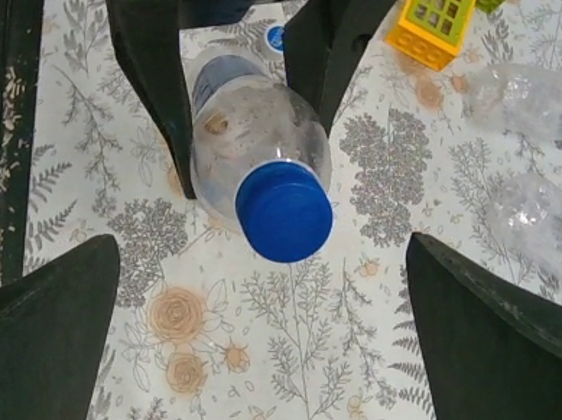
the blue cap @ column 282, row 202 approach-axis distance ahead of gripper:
2.6 centimeters
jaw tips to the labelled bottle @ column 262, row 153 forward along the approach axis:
5.6 centimeters
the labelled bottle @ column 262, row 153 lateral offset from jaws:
0.1 centimeters to the left
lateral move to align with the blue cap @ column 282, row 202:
0.6 centimeters to the right
